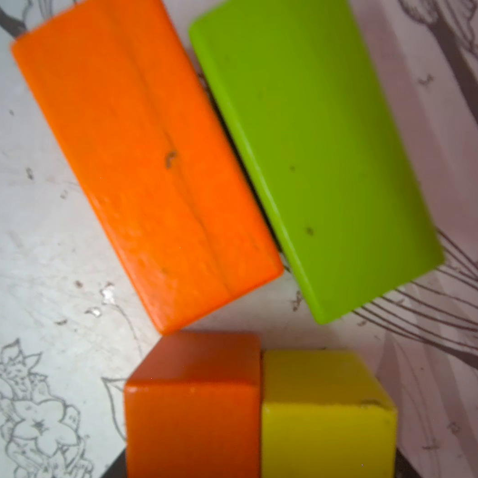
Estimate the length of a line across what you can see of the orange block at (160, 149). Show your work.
Actual span ≈ 2.9 cm
Edges: (83, 189), (218, 120)
Span in the image = √((218 - 83)² + (189 - 120)²) = 152 px
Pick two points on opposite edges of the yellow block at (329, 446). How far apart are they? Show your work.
Actual span ≈ 2.9 cm
Edges: (261, 446), (395, 447)
Span in the image = √((395 - 261)² + (447 - 446)²) = 134 px
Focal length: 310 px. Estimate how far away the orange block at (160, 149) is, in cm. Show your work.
Depth = focal length · actual span / span in the image = 310 · 2.9 / 152 = 5.9 cm
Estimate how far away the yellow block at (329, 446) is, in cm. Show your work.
Depth = focal length · actual span / span in the image = 310 · 2.9 / 134 = 6.7 cm
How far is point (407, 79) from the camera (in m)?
0.086
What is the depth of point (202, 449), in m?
0.065
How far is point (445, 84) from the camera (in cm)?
8.7
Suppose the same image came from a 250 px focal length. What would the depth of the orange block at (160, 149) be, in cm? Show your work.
Depth = focal length · actual span / span in the image = 250 · 2.9 / 152 = 4.8 cm
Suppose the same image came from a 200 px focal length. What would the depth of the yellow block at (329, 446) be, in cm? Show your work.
Depth = focal length · actual span / span in the image = 200 · 2.9 / 134 = 4.3 cm
